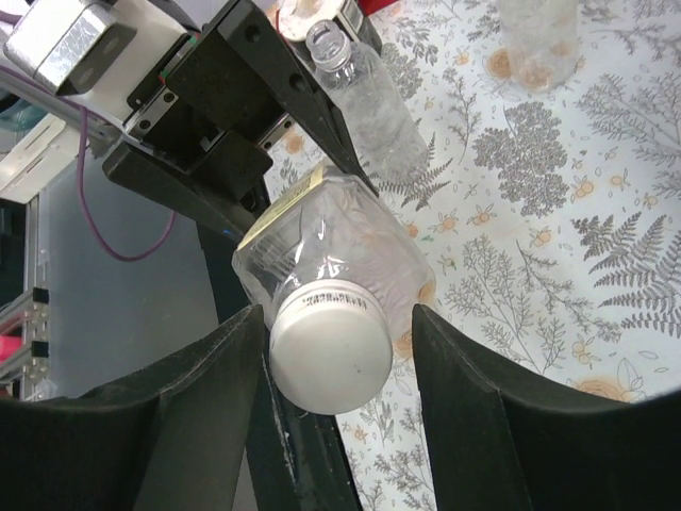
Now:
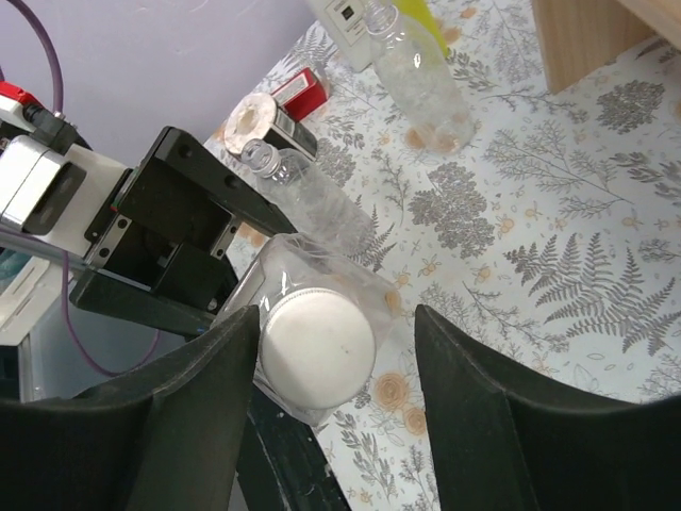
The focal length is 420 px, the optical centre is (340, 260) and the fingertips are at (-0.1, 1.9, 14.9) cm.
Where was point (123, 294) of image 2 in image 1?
[157, 176]
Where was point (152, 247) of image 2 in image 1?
[198, 124]
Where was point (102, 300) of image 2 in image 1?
[134, 177]
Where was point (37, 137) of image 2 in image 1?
out of view
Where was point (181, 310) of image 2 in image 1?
[212, 206]
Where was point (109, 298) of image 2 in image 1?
[141, 177]
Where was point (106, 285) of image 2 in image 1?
[141, 165]
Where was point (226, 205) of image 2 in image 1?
[284, 106]
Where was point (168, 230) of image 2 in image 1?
[217, 113]
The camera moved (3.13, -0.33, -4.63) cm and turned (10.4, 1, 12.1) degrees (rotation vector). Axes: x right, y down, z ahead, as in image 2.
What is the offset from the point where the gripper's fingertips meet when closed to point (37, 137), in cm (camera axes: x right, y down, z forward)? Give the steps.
Match in image 1: out of view, so can't triangulate
Estimated depth ≈ 19.8 cm
Right of the camera ≈ -14.5 cm
Down from the camera ≈ -5.9 cm
Offset = (right, down, depth) - fingertips = (-14.5, -5.9, 19.8) - (-0.1, 1.9, 14.9) = (-14.4, -7.8, 4.9) cm
Between the fingers? no
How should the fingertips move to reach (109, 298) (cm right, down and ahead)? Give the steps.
Match in image 1: (141, 177)
Lens distortion: too large to triangulate
Estimated depth ≈ 23.4 cm
Right of the camera ≈ -13.1 cm
Down from the camera ≈ 2.2 cm
Offset = (right, down, depth) - fingertips = (-13.1, 2.2, 23.4) - (-0.1, 1.9, 14.9) = (-13.0, 0.3, 8.5) cm
Between the fingers? no
